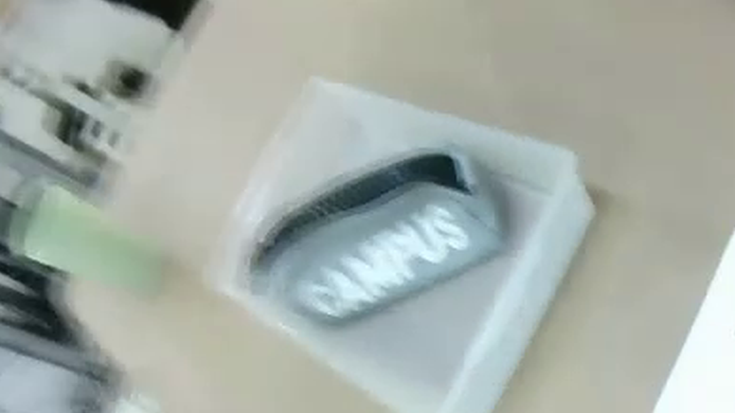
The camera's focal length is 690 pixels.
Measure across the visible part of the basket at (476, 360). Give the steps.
True size ~ 21.3 cm
Edges: (332, 368), (461, 119)
Apparent size = sqrt((461 - 332)**2 + (368 - 119)**2) = 280 px
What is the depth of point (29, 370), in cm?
211.3
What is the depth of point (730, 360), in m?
0.367
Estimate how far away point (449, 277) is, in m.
0.566
